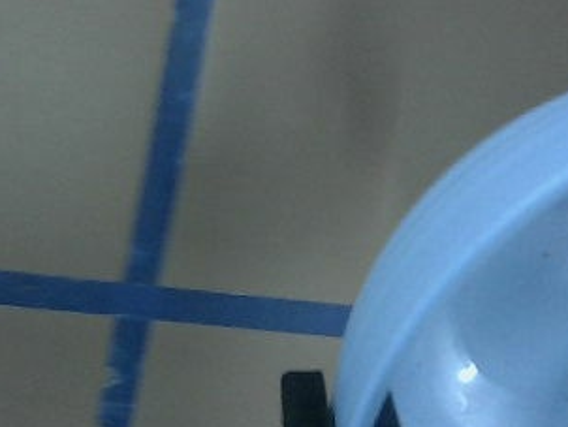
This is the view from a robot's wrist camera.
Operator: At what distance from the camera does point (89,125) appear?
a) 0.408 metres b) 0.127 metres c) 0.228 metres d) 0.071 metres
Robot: c
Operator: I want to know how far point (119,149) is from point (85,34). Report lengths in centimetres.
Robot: 3.2 centimetres
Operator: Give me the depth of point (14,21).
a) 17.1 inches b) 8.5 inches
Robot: b
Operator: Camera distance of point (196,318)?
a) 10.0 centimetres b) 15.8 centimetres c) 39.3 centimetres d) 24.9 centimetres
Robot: d
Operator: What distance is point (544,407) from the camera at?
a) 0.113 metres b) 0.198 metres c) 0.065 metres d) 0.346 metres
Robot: b
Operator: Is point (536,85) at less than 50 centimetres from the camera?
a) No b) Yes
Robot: b
